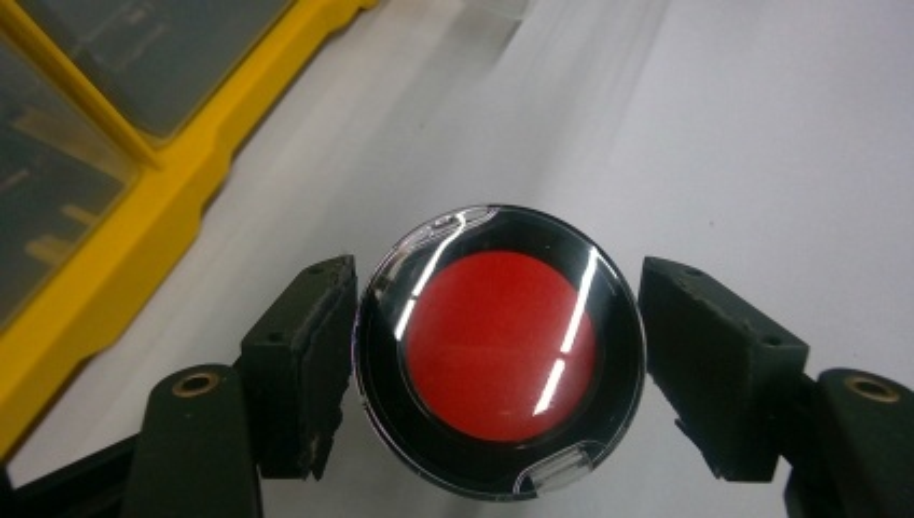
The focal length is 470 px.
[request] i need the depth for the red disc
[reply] 8.5 centimeters.
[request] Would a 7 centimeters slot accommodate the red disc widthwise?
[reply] Yes.
